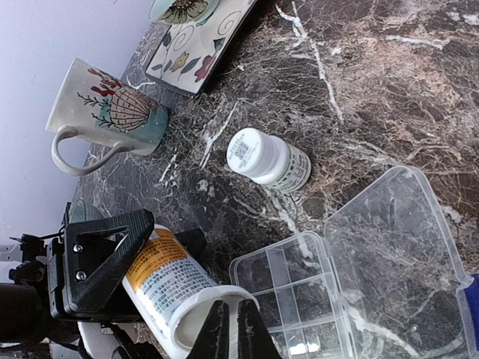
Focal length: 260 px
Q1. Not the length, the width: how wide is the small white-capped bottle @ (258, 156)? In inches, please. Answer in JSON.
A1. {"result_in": 1.1}

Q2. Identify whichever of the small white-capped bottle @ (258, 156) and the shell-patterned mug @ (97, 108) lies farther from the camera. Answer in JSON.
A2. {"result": "shell-patterned mug"}

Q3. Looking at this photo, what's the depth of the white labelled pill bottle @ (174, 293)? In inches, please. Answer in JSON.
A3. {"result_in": 4.8}

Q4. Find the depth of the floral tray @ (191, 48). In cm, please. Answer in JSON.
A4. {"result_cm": 30.9}

